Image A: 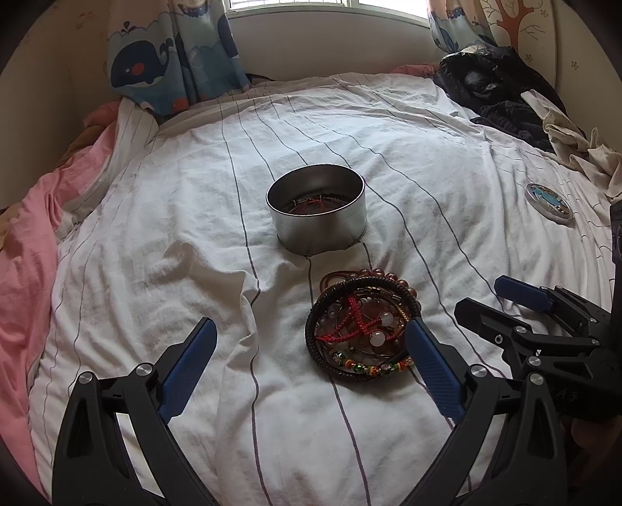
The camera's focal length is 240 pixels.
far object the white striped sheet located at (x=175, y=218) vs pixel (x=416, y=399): white striped sheet located at (x=175, y=218)
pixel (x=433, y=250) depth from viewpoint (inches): 8
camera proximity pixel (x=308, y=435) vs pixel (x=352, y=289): pixel (x=308, y=435)
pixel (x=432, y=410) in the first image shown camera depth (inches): 4
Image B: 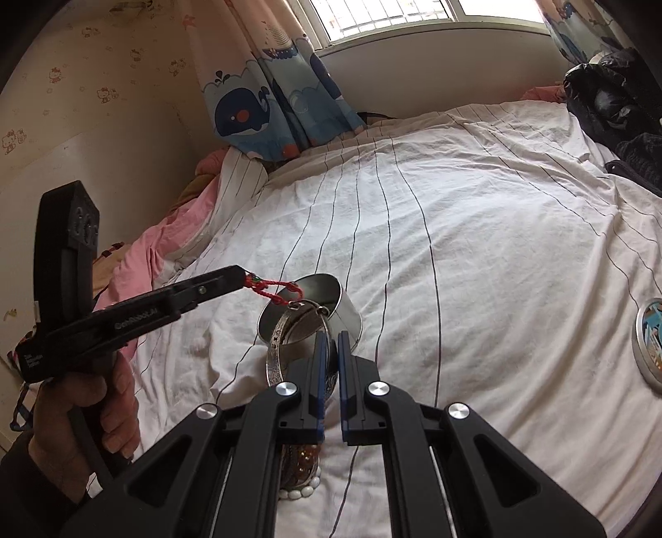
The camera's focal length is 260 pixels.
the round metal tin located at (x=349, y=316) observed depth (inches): 9
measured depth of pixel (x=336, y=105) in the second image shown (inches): 31
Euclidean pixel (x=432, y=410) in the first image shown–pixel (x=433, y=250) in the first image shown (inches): 6
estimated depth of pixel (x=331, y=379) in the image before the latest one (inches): 6
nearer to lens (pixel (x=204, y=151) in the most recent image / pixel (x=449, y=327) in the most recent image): pixel (x=449, y=327) in the most recent image
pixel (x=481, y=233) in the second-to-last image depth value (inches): 8
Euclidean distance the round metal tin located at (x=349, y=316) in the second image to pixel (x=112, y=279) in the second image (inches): 21
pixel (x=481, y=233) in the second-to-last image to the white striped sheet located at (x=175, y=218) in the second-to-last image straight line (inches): 14
